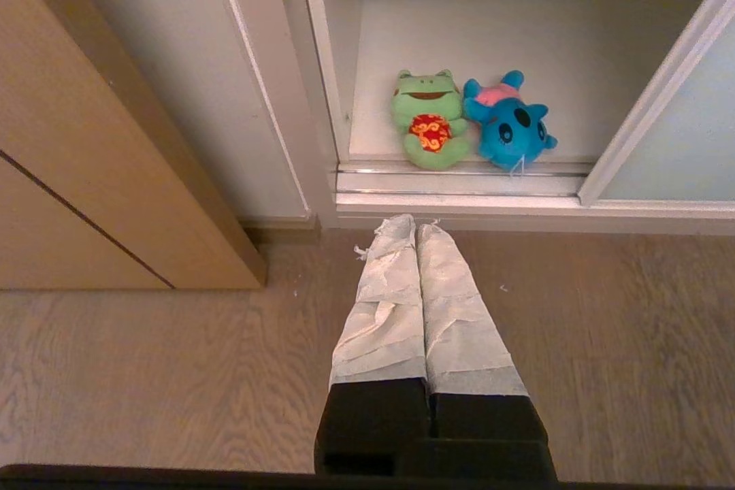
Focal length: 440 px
Q: Can the hand, opened 50 mm, get around the green frog plush?
A: no
Q: Work out how long the green frog plush is.
A: Measured along its longest side, the green frog plush is about 166 mm.
Q: So how far away from us is the teal-blue plush toy in this picture?
A: The estimated depth of the teal-blue plush toy from the camera is 691 mm.
Q: How far off is the green frog plush from whoever took this picture?
A: The green frog plush sits 737 mm from the camera.
